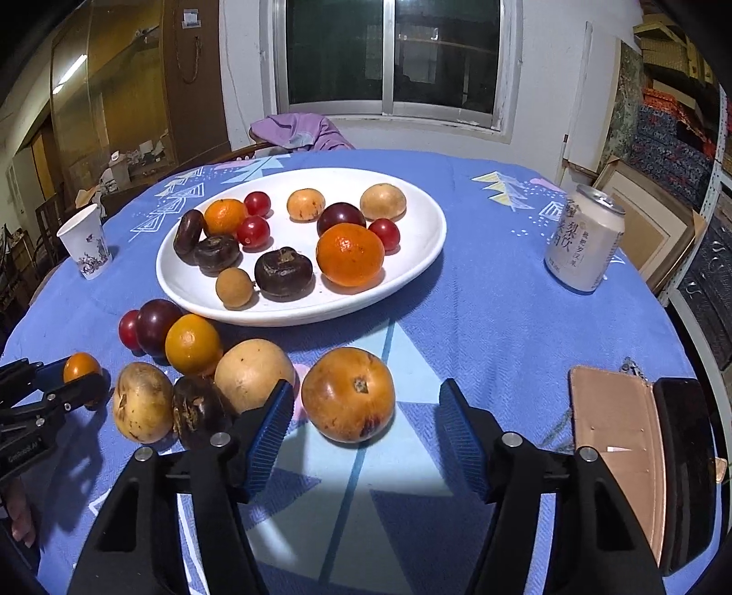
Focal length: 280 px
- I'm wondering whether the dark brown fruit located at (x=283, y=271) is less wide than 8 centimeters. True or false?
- true
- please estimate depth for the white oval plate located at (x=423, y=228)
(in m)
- around 0.240 meters
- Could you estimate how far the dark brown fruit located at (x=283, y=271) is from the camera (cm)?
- around 17.7 centimeters
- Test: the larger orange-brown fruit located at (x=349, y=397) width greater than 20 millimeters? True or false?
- true
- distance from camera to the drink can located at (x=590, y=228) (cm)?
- around 17.0 centimeters
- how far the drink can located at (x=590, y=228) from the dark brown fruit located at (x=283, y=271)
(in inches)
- around 9.5 inches
